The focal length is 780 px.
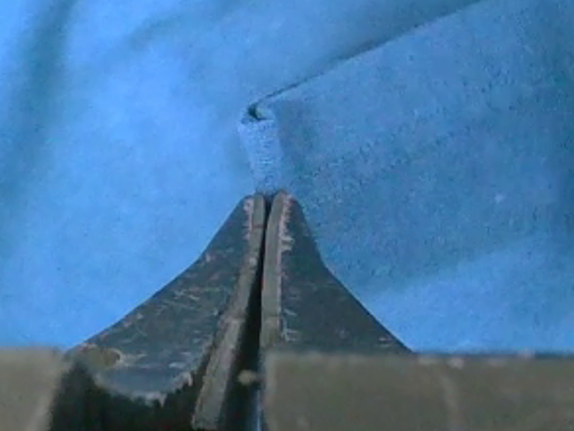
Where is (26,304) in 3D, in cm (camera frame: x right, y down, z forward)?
(-7.0, 2.3, 21.1)

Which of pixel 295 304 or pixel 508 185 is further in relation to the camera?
pixel 508 185

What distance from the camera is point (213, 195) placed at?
0.20 meters

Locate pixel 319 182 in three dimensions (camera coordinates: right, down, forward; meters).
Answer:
(0.007, -0.008, 0.174)

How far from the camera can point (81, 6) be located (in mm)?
179

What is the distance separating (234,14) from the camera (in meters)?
0.18

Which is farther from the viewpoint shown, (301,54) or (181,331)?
(301,54)

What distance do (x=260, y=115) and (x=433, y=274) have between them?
5.5 cm

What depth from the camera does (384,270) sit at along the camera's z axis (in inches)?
7.12

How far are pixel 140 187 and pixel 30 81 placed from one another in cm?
3.8

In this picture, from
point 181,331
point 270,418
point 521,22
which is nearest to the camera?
point 270,418

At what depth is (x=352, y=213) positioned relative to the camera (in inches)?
6.95

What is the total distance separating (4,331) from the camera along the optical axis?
0.21 metres

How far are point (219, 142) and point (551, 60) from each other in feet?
0.27

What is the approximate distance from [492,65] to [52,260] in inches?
4.80

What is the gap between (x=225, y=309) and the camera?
94 mm

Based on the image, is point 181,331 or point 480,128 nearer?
point 181,331

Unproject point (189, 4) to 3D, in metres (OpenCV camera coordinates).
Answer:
(-0.023, -0.050, 0.178)

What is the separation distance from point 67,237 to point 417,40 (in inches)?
4.04

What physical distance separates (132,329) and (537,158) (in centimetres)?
11.7

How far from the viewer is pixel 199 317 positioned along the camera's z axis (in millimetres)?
91

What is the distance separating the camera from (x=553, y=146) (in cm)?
17.3

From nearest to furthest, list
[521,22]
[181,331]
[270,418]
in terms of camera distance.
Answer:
1. [270,418]
2. [181,331]
3. [521,22]
